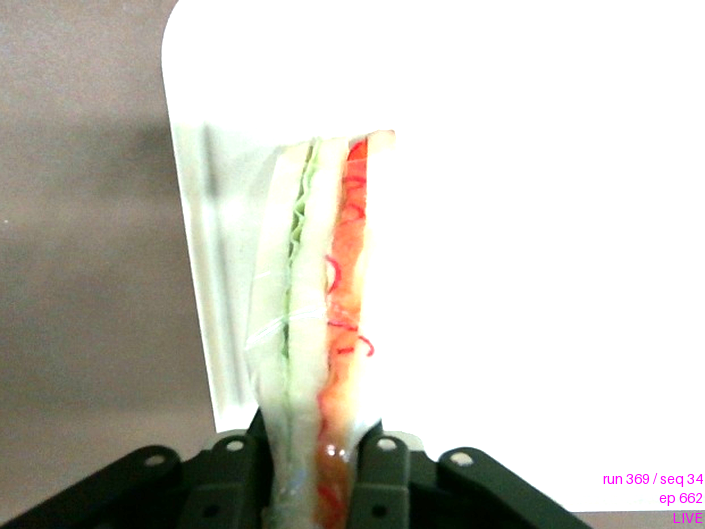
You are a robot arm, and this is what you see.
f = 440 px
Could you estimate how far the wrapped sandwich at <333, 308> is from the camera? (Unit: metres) The camera is 0.132 m from the wrapped sandwich at <333, 308>.
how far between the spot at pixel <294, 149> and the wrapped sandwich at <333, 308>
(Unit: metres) approx 0.083 m
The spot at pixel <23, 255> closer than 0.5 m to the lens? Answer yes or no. yes
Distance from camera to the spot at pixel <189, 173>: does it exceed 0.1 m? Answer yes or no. yes
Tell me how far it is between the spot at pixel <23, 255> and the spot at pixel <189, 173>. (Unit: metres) Straight line: 0.092 m.
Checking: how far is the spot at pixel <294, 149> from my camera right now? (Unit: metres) It's 0.185 m away.
